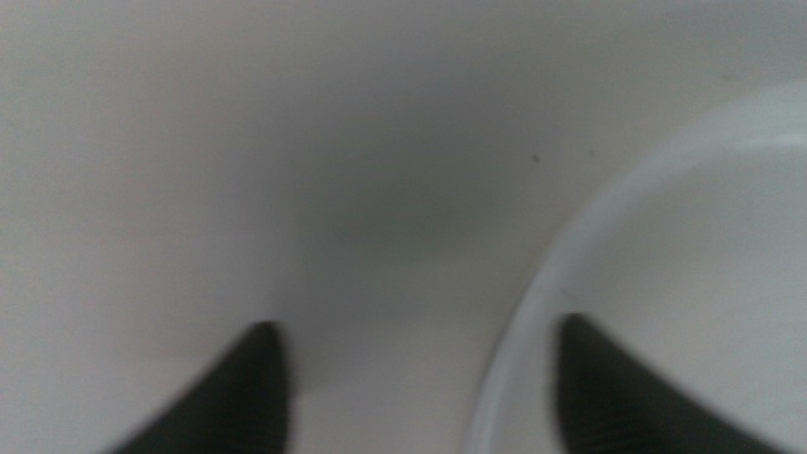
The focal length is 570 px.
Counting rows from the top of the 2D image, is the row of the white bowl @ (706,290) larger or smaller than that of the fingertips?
The row number is smaller for the white bowl @ (706,290).

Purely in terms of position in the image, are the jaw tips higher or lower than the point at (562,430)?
In the image, the jaw tips appear higher than the point at (562,430).

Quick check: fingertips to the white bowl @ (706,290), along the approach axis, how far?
Around 0.5 inches forward.

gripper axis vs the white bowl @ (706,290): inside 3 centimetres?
nope

